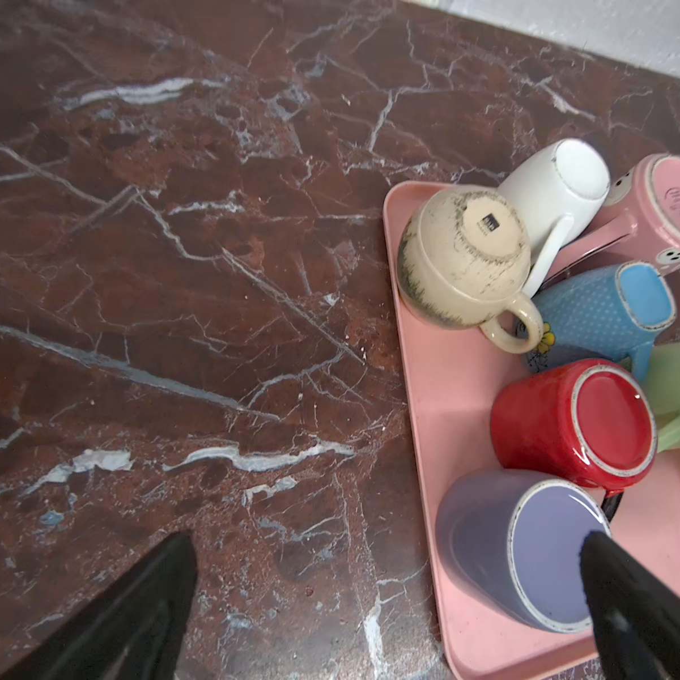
[request] Would the gripper have to move left or right to meet the speckled cream stoneware mug near x=463, y=251?
[reply] Easy: right.
[request] Work out how far the gripper fingertips are from the pink plastic tray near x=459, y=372. Roughly is fine.
[reply] It measures 10 inches.
[request] Say how far the tool tip is from the red mug near x=573, y=421. Roughly is fine.
[reply] Around 8 inches, I'd say.
[request] What is the projected distance from the fingertips to the speckled cream stoneware mug near x=463, y=251 along the approach direction? Roughly is fine.
[reply] 8 inches along the approach axis.
